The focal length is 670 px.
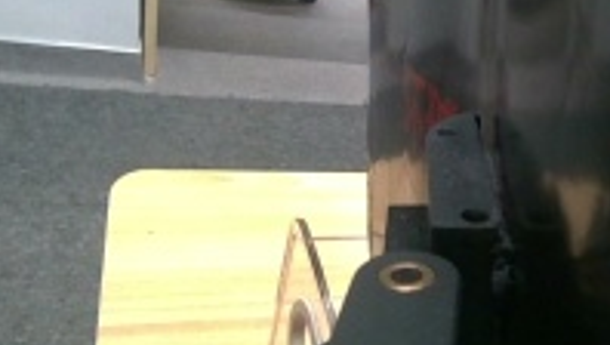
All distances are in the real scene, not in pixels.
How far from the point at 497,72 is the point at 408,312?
0.139 ft

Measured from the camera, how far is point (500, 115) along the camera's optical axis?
0.303ft

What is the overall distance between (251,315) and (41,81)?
130.4cm

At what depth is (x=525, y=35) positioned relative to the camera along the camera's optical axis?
0.274ft

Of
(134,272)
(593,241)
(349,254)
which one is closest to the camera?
(593,241)

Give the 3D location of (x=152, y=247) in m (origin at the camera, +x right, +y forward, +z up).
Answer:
(-0.092, 0.447, -0.046)

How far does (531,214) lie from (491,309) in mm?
13

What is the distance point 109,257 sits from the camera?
0.437m

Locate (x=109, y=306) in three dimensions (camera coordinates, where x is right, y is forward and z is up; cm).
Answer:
(-10.7, 41.0, -7.5)

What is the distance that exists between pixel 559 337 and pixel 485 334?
0.010 m

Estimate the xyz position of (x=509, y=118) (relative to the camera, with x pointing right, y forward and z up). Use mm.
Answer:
(28, 89, 7)

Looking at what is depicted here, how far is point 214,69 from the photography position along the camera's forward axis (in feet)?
5.637

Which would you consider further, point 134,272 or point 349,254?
point 134,272

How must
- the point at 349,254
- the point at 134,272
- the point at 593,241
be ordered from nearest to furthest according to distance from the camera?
1. the point at 593,241
2. the point at 349,254
3. the point at 134,272

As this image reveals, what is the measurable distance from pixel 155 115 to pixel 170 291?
3.807 feet

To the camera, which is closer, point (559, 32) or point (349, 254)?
point (559, 32)

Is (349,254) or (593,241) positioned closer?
(593,241)

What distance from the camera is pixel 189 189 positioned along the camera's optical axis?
1.619ft

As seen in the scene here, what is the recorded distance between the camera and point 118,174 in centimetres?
138.7

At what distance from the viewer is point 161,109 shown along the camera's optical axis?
156.5 centimetres

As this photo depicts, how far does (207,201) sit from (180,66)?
1.268 meters

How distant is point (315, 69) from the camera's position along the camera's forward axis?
5.892 ft

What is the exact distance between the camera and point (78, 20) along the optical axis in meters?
1.544
